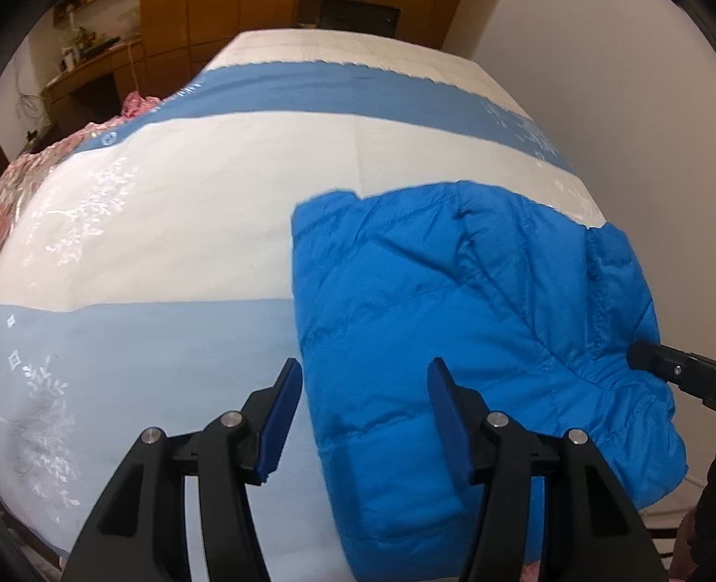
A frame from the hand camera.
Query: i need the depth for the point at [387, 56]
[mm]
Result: The depth is 654 millimetres.
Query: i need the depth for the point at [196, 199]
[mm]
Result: The depth is 299 millimetres.
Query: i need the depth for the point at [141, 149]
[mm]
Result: The depth is 325 millimetres.
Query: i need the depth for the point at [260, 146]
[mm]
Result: The depth is 357 millimetres.
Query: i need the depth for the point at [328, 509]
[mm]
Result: The depth is 188 millimetres.
